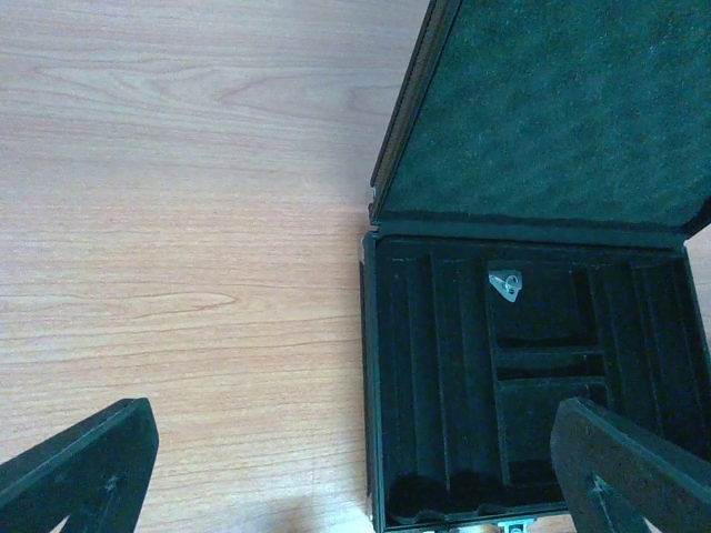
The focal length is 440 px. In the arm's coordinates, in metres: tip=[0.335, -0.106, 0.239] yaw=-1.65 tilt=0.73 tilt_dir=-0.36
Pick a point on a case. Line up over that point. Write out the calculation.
Case: at (544, 160)
Where the gripper would land: (276, 397)
Offset right in the image ~ 0.163 m
Offset up in the image ~ 0.154 m
Image right, in the arm's axes = (cos(yaw), sin(yaw)) = (cos(-1.65), sin(-1.65)) = (-0.079, -0.997)
Image up, in the arm's axes = (-sin(yaw), cos(yaw)) = (0.997, -0.079)
Move = offset right * image right + offset up * image up = 0.163 * (-0.079, -0.997) + 0.154 * (0.997, -0.079) = (0.141, -0.175) m
Target = tip + move = (0.335, -0.106) + (0.141, -0.175) = (0.476, -0.281) m
Length of the move = sqrt(0.141**2 + (-0.175)**2) = 0.225 m
Lined up before the move (within 0.02 m)? 0.225 >= 0.02, so no
